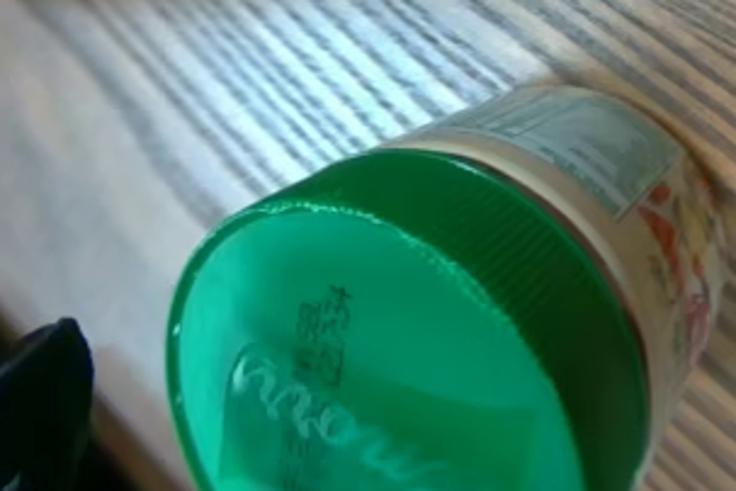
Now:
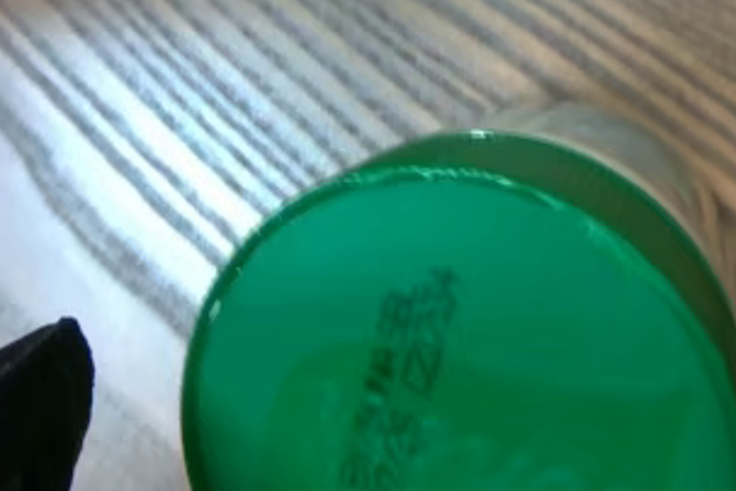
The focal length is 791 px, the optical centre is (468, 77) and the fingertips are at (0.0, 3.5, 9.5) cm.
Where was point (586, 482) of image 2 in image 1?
[460, 475]
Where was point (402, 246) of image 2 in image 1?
[310, 264]
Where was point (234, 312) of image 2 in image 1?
[195, 304]
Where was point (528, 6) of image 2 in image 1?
out of view
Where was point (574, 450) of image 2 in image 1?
[449, 448]
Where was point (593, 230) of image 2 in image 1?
[444, 266]
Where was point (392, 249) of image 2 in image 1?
[301, 266]
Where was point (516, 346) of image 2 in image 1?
[398, 356]
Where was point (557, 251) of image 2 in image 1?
[423, 281]
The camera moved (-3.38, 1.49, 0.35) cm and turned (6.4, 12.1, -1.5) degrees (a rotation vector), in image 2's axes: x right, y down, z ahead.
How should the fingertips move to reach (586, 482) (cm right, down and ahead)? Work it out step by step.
In image 1: (460, 475)
Lens distortion: small
Without the rotation = (460, 475) rotated by (-6.4, -12.1, 1.5) degrees = (271, 604)
Parallax in x = 271 − 586 = -315 px
Pixels from centre = 271 − 468 = -197 px
Depth = (focal length × move right − pixels from centre × move ahead) / parallax = (791 × (-3.38) − (-197) × 0.35) / (-315) = (-2673.58 − (-68.95)) / (-315) = -2604.63 / (-315) = 8.3 cm
Right of the camera = (x − centre x) × depth / focal length = (586 − 468) × 8.3 / 791 = 1.2 cm
Down from the camera = (y − centre y) × depth / focal length = (482 − 77) × 8.3 / 791 = 4.2 cm
From the fingertips = (right, down, depth) − fingertips = (1.2, 4.2, 8.3) − (0.0, 3.5, 9.5) = (1.2, 0.7, -1.2) cm
Is that point where the fingertips would close? yes
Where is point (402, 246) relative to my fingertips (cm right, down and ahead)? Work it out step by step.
In image 1: (310, 264)
Lens distortion: small
Without the rotation = (310, 264) rotated by (-6.4, -12.1, 1.5) degrees = (110, 371)
Parallax in x = 110 − 402 = -292 px
Pixels from centre = 110 − 468 = -358 px
Depth = (focal length × move right − pixels from centre × move ahead) / parallax = (791 × (-3.38) − (-358) × 0.35) / (-292) = (-2673.58 − (-125.3)) / (-292) = -2548.28 / (-292) = 8.7 cm
Right of the camera = (x − centre x) × depth / focal length = (402 − 468) × 8.7 / 791 = -0.7 cm
Down from the camera = (y − centre y) × depth / focal length = (246 − 77) × 8.7 / 791 = 1.9 cm
From the fingertips = (right, down, depth) − fingertips = (-0.7, 1.9, 8.7) − (0.0, 3.5, 9.5) = (-0.7, -1.6, -0.8) cm
Is that point where the fingertips would close? maybe
